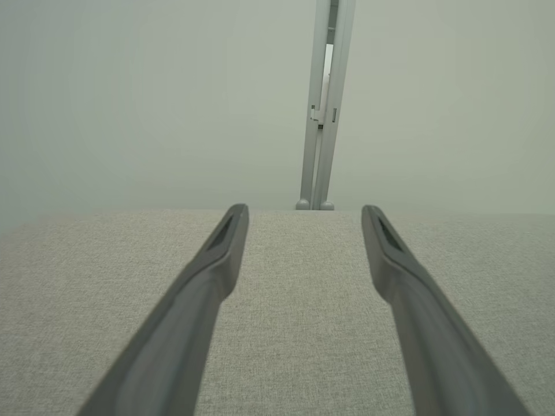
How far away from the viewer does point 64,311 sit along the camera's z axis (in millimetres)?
273

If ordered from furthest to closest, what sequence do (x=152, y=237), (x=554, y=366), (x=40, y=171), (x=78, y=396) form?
(x=40, y=171) → (x=152, y=237) → (x=554, y=366) → (x=78, y=396)

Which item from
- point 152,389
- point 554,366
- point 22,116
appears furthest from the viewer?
point 22,116

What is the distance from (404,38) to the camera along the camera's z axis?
637mm

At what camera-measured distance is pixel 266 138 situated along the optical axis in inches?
28.81

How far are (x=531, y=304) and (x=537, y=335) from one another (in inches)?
1.92

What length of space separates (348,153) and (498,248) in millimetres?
439

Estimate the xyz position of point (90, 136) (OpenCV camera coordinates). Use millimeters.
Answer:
(-450, -173, 693)

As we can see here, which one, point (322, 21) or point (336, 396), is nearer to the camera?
point (336, 396)

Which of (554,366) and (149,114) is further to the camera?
(149,114)

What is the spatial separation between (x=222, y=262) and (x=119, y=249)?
1.099 ft

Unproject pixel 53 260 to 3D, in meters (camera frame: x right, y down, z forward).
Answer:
(-0.262, 0.062, 0.342)

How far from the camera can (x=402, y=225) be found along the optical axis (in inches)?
17.73

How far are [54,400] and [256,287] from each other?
0.581 ft

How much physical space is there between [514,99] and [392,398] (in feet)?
2.912

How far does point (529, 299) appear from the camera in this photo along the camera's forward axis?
0.982 feet

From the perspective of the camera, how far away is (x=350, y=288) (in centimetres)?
30.8

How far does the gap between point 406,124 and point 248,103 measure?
420 mm

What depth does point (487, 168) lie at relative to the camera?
807 millimetres

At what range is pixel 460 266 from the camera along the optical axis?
0.349 m

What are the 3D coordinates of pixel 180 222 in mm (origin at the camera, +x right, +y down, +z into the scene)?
(-145, 21, 434)

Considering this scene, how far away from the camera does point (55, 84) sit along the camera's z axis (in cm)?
63.6
